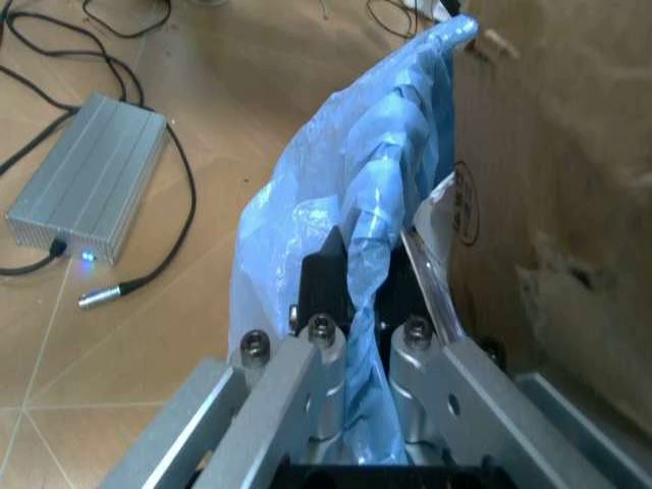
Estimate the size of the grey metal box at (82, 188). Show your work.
Actual size: about 24.2 cm
Opposite edges: (62, 236), (120, 102)
Apparent size = sqrt((120 - 62)^2 + (236 - 102)^2) = 146 px
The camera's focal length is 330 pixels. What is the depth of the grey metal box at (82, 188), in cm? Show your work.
Distance from the camera = focal length * actual size / apparent size = 330 * 24.2 / 146 = 54.7 cm
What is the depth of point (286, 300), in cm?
13.9
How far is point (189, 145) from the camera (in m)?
0.683
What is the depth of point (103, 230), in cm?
48.7
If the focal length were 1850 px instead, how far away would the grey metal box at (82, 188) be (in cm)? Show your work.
Distance from the camera = focal length * actual size / apparent size = 1850 * 24.2 / 146 = 306.6 cm
